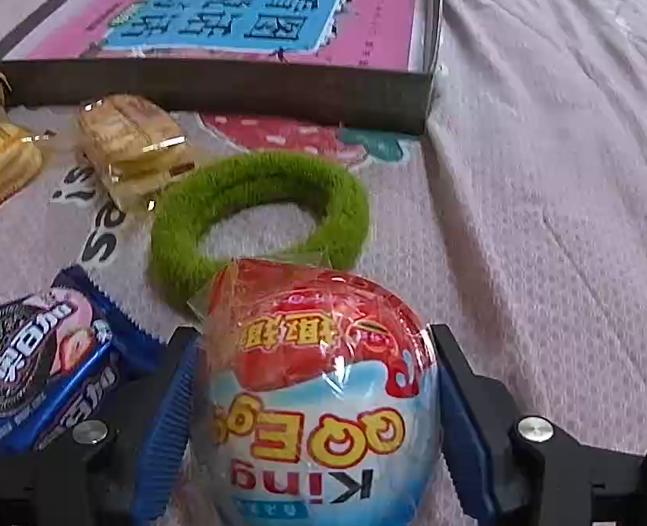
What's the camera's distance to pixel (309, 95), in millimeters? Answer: It's about 231 millimeters away.
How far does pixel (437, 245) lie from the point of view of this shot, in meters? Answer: It's roughly 0.181 meters from the lens.
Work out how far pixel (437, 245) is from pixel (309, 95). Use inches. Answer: They're about 4.1 inches apart.
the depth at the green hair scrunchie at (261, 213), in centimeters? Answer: The camera is 19.1 centimeters from the green hair scrunchie at (261, 213).
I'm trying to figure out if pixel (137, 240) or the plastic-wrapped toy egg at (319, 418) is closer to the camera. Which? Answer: The plastic-wrapped toy egg at (319, 418) sits closer.
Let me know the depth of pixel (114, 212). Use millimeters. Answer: Roughly 197 millimeters.
